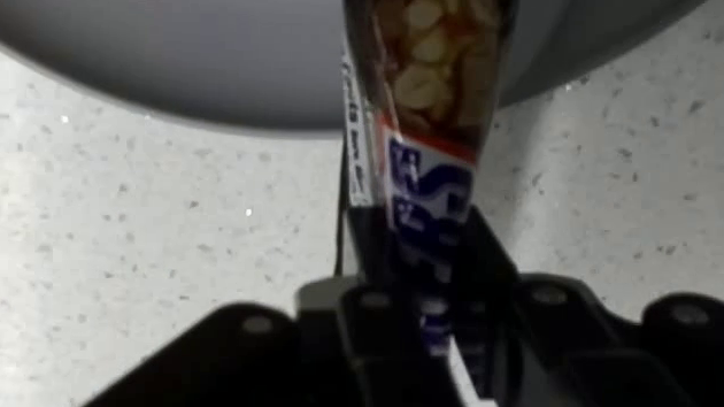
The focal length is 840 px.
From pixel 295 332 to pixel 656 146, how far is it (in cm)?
14.7

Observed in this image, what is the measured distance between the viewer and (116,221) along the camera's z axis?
0.23 m

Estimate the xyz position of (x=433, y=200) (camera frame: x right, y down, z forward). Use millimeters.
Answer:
(12, -1, 143)

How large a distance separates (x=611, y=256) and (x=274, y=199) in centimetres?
9.8

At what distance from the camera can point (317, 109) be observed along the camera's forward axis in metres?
0.21

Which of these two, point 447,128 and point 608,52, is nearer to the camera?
point 447,128

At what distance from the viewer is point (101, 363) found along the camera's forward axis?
25.5 centimetres

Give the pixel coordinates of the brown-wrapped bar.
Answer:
(431, 56)

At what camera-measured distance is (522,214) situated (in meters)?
0.24

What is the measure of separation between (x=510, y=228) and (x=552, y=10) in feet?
0.21

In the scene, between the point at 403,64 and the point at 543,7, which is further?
the point at 543,7

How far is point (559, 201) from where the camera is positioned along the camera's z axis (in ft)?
0.79

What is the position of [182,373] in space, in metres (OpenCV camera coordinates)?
(-0.024, 0.022, 0.108)

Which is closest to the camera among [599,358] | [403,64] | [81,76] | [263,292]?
[599,358]

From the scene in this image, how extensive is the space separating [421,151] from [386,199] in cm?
1.1

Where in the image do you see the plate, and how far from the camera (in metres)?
(209,44), 0.202 metres

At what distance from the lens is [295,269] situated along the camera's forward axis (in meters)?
0.24

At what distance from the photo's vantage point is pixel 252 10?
0.663 ft

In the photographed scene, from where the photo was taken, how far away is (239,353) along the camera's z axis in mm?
113
